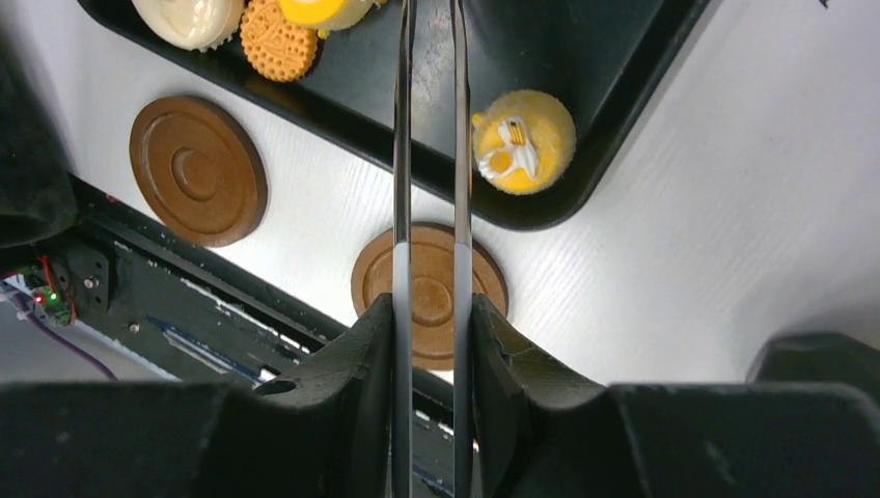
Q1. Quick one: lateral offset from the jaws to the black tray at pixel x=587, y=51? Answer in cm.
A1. 7.7 right

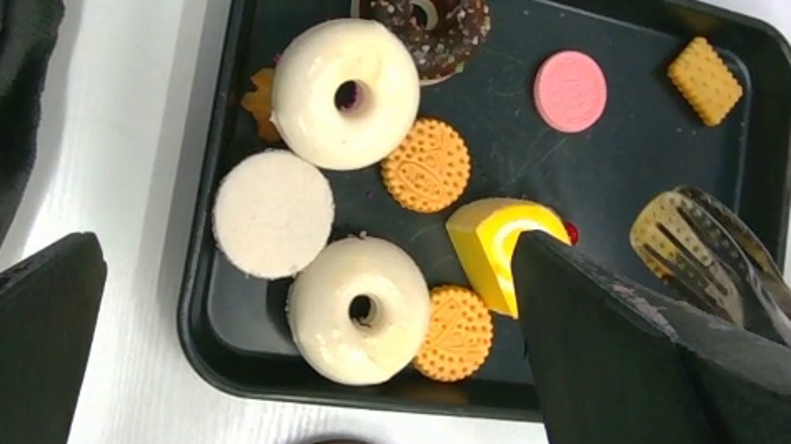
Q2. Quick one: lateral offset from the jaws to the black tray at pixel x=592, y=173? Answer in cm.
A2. 16.0 right

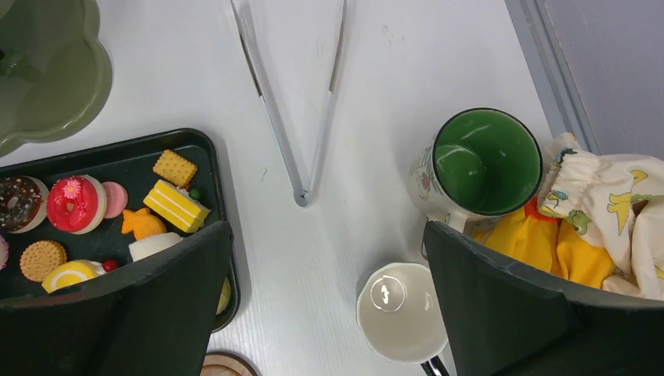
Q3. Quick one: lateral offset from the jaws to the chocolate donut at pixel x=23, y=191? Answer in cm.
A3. 35.3 left

